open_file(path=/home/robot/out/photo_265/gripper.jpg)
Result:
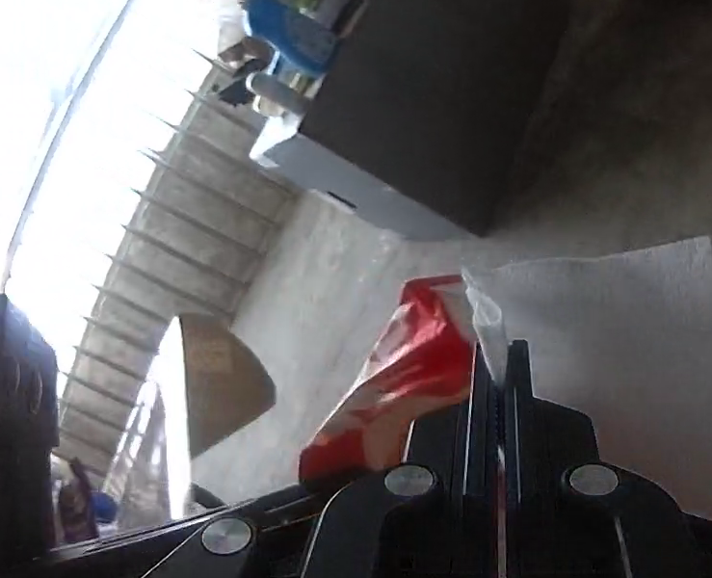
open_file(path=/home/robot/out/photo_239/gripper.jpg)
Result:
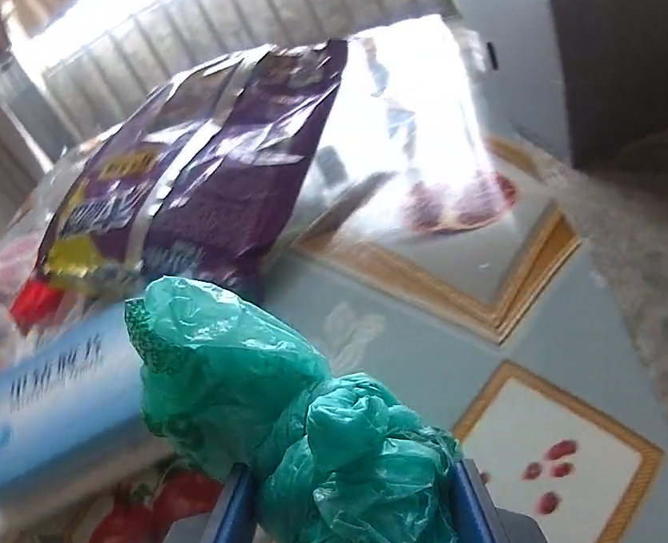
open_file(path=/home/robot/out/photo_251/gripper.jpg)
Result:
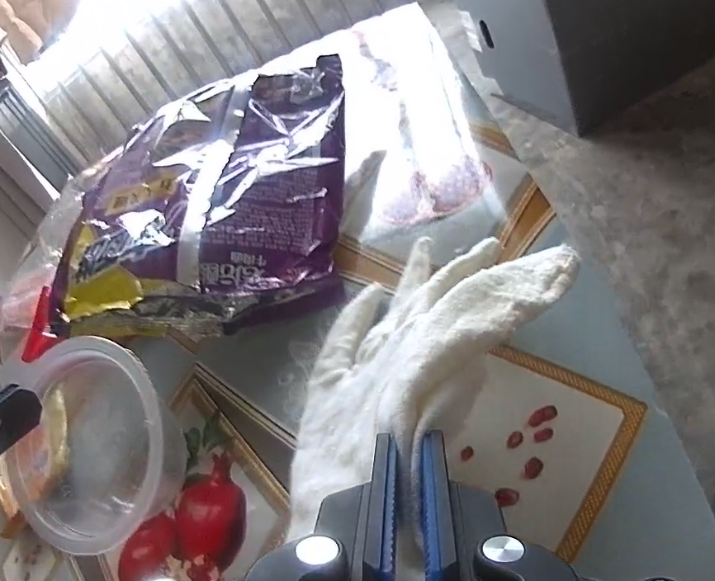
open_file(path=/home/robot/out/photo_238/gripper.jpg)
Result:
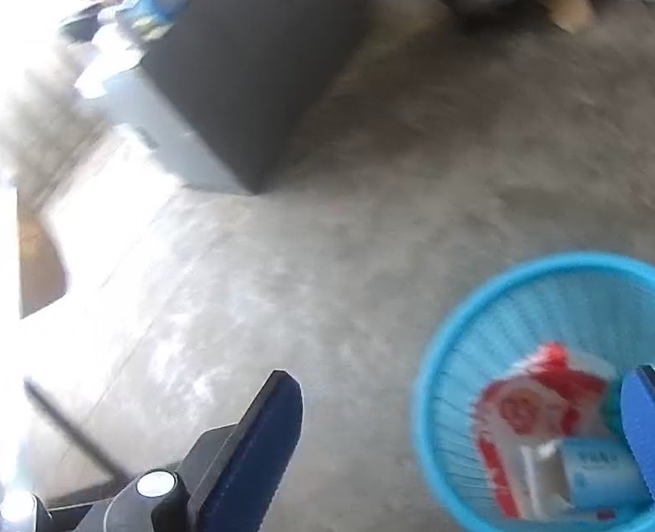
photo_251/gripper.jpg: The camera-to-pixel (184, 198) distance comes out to 0.26 m.
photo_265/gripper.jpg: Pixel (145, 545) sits 0.08 m from the camera.
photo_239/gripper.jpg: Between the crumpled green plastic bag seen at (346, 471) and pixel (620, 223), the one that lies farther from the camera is pixel (620, 223).
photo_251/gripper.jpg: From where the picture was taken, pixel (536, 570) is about 0.07 m away.
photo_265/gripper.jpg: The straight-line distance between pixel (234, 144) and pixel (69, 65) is 0.82 m.
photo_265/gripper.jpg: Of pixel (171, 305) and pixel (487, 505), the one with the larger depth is pixel (171, 305).
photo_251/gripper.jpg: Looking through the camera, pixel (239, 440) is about 0.21 m away.
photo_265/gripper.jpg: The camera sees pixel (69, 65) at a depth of 2.16 m.
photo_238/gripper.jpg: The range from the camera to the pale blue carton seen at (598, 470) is 0.41 m.
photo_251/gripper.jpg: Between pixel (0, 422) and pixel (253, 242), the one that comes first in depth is pixel (0, 422).
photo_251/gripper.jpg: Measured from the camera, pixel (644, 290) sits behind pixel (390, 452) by 0.56 m.
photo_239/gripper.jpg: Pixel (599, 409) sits 0.14 m from the camera.
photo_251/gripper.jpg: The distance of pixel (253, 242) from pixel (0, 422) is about 0.15 m.
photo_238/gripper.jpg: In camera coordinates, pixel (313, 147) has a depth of 1.11 m.
